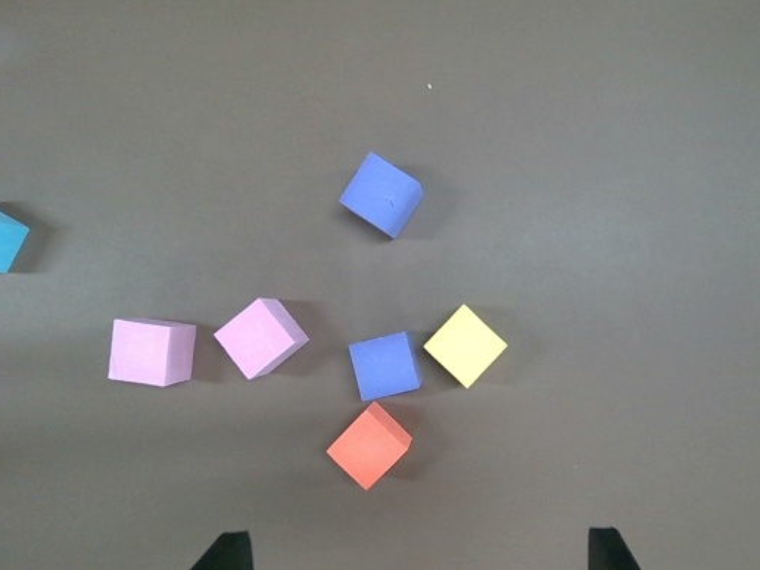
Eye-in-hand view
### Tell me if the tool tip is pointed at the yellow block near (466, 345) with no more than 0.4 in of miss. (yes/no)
no

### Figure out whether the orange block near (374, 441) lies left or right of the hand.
left

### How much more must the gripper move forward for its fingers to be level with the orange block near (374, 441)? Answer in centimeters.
41.0

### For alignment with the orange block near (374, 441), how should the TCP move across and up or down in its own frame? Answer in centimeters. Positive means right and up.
(-7.1, -9.9)

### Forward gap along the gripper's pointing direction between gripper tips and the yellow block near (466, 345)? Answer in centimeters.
41.4

